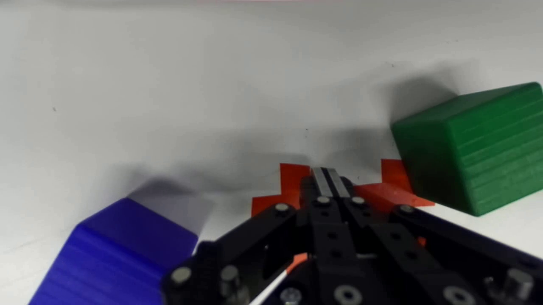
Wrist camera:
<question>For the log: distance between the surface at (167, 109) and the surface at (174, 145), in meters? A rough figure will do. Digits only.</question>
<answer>0.02</answer>
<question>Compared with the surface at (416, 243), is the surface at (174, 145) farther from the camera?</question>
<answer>Yes</answer>
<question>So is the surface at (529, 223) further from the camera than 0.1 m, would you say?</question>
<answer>Yes</answer>
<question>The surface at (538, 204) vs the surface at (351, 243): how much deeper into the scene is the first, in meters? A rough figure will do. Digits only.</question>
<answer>0.10</answer>
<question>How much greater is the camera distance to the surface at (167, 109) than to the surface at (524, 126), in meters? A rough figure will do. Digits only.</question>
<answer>0.04</answer>
